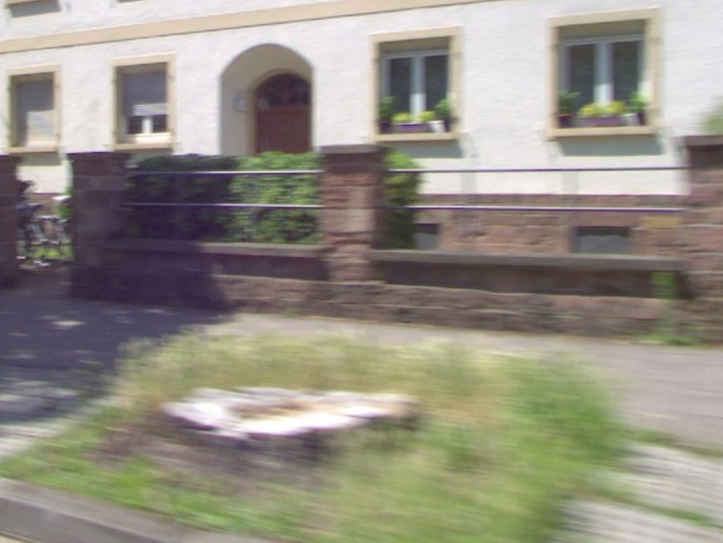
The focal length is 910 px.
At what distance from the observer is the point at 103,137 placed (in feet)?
55.8

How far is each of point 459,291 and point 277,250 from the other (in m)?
1.78

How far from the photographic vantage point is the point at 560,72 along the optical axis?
14.0 meters

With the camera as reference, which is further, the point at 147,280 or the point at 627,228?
the point at 627,228

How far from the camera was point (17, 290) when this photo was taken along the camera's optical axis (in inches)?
403

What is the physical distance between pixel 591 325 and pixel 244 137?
9.65 m

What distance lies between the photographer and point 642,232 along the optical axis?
1364 cm

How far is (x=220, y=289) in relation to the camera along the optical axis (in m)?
9.26

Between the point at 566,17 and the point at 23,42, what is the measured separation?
1052cm

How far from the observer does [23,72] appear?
17.6 m

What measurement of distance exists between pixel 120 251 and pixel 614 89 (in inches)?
315

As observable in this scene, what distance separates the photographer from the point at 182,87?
16216 mm

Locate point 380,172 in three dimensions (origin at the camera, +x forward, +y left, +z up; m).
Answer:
(8.87, -0.16, 0.91)

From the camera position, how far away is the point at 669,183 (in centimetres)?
1349

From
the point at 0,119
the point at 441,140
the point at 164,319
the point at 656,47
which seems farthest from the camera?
the point at 0,119

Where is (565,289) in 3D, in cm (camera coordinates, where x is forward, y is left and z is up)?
(816, -166, -12)

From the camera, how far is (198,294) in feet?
30.8

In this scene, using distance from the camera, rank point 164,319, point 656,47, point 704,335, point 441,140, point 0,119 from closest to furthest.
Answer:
1. point 704,335
2. point 164,319
3. point 656,47
4. point 441,140
5. point 0,119

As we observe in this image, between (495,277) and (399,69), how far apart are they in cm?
758

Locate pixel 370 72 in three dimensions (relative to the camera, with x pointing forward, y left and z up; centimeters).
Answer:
(1490, -14, 310)

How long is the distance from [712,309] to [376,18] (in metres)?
8.53

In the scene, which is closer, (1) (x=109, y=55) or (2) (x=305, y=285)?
(2) (x=305, y=285)

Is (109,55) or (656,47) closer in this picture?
(656,47)
